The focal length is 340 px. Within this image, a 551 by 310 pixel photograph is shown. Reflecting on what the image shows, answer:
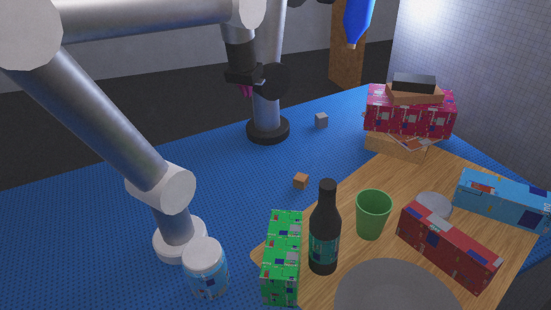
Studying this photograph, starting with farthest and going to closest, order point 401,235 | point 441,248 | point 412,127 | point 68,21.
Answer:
point 412,127
point 401,235
point 441,248
point 68,21

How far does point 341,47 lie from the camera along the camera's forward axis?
2.388m

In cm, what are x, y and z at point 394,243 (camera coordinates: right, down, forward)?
(26.2, 19.4, 74.1)

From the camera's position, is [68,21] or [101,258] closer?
[68,21]

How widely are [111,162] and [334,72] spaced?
88.70 inches

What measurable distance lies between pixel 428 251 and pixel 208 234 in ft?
1.573

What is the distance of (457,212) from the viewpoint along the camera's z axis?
799 millimetres

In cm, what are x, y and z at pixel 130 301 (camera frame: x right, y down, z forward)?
(-28.6, 29.0, 66.6)

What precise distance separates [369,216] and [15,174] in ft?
6.924

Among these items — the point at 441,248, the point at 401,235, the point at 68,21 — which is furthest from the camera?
the point at 401,235

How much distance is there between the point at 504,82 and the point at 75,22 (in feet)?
3.346

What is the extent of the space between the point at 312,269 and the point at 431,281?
229 mm

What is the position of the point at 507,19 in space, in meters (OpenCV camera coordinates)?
(0.601, -0.350, 0.873)

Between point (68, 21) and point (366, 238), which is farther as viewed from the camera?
point (366, 238)

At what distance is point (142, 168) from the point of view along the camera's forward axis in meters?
0.559

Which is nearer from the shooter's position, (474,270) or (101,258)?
(474,270)

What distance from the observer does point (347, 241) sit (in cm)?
75.1

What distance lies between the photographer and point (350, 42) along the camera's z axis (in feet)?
3.655

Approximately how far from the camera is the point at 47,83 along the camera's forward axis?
39.8 centimetres

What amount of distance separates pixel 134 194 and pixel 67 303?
265 mm

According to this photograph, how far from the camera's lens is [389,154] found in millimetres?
966

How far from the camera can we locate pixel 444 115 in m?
0.876

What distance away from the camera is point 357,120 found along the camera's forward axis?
112.1 cm
